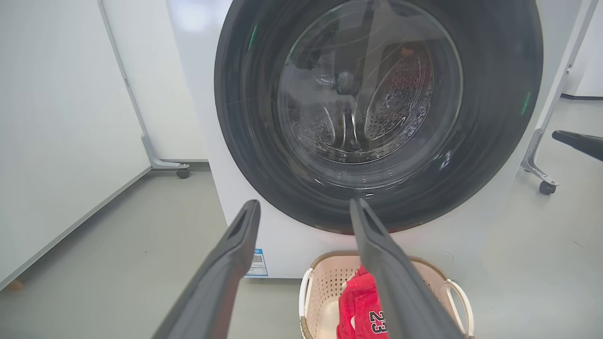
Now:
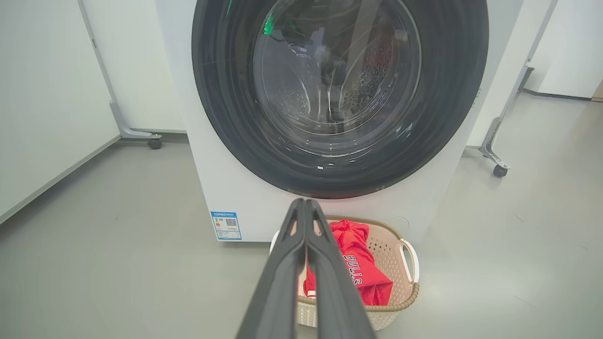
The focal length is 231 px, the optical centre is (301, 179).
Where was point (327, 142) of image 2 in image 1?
[358, 173]
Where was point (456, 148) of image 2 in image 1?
[507, 174]
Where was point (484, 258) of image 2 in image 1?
[542, 292]
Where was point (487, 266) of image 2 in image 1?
[547, 302]
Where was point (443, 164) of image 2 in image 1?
[492, 193]
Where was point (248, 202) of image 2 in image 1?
[275, 238]
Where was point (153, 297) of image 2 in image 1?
out of view
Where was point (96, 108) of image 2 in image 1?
[128, 143]
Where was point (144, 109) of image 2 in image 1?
[173, 141]
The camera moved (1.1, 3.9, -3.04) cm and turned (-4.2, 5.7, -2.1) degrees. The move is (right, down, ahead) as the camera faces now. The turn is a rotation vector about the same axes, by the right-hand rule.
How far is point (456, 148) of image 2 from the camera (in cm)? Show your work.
Match in image 1: (507, 174)
Lens distortion: too large to triangulate
Estimated depth: about 46.2 cm
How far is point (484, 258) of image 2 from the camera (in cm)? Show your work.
Match in image 1: (542, 292)
Lens distortion: too large to triangulate
Estimated depth: about 70.8 cm
